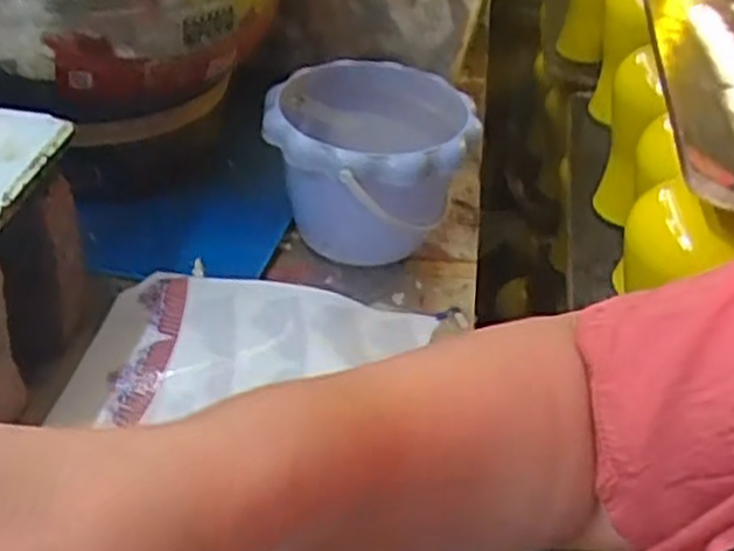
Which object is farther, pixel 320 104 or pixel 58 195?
pixel 320 104

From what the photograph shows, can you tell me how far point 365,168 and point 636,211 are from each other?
0.194 metres

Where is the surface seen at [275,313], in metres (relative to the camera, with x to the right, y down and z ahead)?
(-0.064, 0.027, 0.589)

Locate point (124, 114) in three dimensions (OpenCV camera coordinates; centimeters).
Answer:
(-17.8, -11.7, 61.2)

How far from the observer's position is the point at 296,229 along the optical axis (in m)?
0.685

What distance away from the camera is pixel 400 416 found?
26.0 cm

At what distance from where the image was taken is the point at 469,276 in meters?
0.656

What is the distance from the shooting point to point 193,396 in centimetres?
53.5

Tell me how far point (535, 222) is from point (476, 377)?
989 millimetres

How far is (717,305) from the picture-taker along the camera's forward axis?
28.7cm

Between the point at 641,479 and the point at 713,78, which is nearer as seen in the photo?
the point at 641,479

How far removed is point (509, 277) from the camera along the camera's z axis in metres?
1.220

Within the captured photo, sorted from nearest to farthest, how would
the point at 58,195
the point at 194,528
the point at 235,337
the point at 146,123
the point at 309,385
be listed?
the point at 194,528, the point at 309,385, the point at 58,195, the point at 235,337, the point at 146,123

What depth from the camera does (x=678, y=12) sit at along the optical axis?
745 millimetres

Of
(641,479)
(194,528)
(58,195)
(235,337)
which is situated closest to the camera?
(194,528)

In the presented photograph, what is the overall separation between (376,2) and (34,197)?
17.47 inches

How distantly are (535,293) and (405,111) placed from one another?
0.636m

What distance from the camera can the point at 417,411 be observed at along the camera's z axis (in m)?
0.267

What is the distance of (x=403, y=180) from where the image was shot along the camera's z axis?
1.864 ft

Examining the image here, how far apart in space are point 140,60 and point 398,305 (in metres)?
0.251

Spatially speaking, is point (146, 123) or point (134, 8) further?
point (146, 123)

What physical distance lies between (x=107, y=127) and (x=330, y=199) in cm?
18.0

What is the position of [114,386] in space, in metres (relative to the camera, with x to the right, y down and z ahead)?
(-0.161, 0.071, 0.536)
